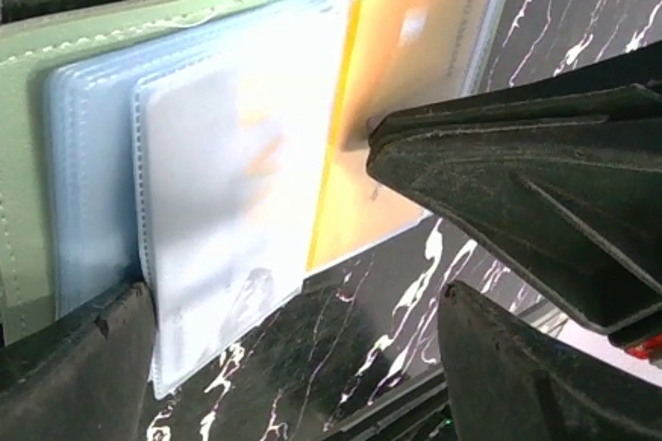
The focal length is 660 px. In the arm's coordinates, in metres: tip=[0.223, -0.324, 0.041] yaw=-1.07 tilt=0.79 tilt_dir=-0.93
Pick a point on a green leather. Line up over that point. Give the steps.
Green leather: pixel (9, 53)
Going straight down, the gripper lands at: (239, 249)
Gap right in the picture ≈ -0.035 m
Gap up in the picture ≈ 0.066 m
Picture right, in the arm's axes = (cos(yaw), sin(yaw)) = (cos(-1.07), sin(-1.07)) = (0.480, -0.877)
Picture up, in the arm's axes = (-sin(yaw), cos(yaw)) = (0.877, 0.480)
Move = gap right · picture right + gap up · picture up = -0.035 · (0.480, -0.877) + 0.066 · (0.877, 0.480) = (0.041, 0.062) m
Target = tip + move = (0.223, -0.324) + (0.041, 0.062) = (0.264, -0.262) m
Distance to move = √(0.041² + 0.062²) = 0.074 m
Already lined up (within 0.02 m)? 0.074 ≥ 0.02, so no
